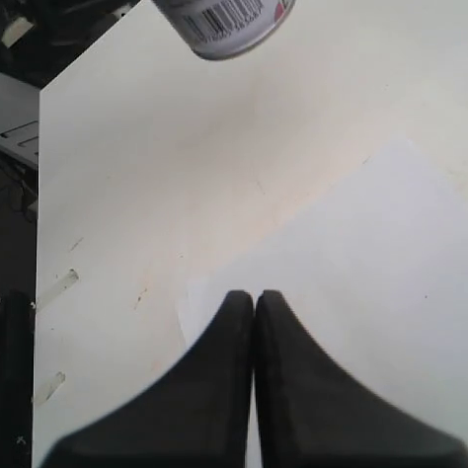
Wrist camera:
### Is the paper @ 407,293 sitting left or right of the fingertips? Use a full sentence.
From the hand's current position, the paper @ 407,293 is to the right.

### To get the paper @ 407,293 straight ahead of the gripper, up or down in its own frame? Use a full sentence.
For pointing at the paper @ 407,293, the required vertical shift in gripper coordinates is down.

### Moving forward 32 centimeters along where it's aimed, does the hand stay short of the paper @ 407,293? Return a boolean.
false

